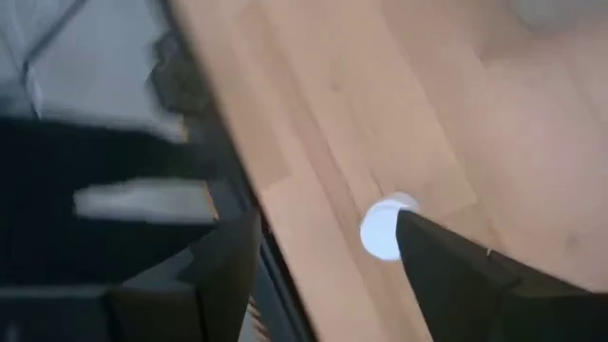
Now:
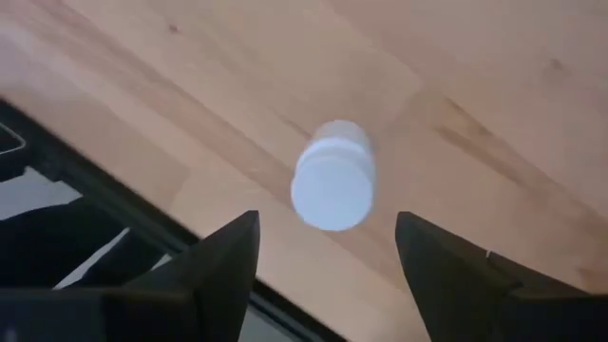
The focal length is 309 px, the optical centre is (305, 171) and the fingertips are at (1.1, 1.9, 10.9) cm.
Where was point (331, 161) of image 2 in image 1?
[391, 216]
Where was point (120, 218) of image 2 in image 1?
[222, 173]
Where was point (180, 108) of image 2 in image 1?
[310, 135]
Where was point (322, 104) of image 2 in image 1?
[403, 179]
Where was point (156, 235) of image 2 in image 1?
[241, 199]
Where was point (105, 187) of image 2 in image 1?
[228, 152]
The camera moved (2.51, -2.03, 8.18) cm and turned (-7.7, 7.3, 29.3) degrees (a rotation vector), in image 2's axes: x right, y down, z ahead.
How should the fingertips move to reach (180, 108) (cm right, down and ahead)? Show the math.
Same point in image 1: (310, 135)
Lens distortion: small
Corrected for the turn = (310, 135) rotated by (7.7, -7.3, -29.3) degrees = (242, 106)
Shift in x = 242 - 180 = 62 px
Pixels from centre = 242 - 305 = -63 px
Depth = (focal length * move right - pixels from centre * move ahead) / shift = (309 * 2.51 - (-63) * 8.18) / 62 = (775.59 - (-515.34)) / 62 = 1290.93 / 62 = 20.8 cm
Right of the camera = (x - centre x) * depth / focal length = (180 - 305) * 20.8 / 309 = -8.4 cm
Down from the camera = (y - centre y) * depth / focal length = (108 - 171) * 20.8 / 309 = -4.2 cm
From the fingertips = (right, down, depth) - fingertips = (-8.4, -4.2, 20.8) - (1.1, 1.9, 10.9) = (-9.5, -6.1, 9.9) cm
Would the fingertips close on that exact spot? no
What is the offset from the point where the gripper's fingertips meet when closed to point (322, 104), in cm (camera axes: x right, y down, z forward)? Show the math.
Same point in image 1: (403, 179)
Lens distortion: small, but there's too little parallax to triangulate reliably
Depth: about 19.2 cm
Right of the camera = (x - centre x) * depth / focal length = (322 - 305) * 19.2 / 309 = 1.1 cm
Down from the camera = (y - centre y) * depth / focal length = (104 - 171) * 19.2 / 309 = -4.2 cm
From the fingertips = (right, down, depth) - fingertips = (1.1, -4.2, 19.2) - (1.1, 1.9, 10.9) = (0.0, -6.1, 8.3) cm
Would the fingertips close on that exact spot? no
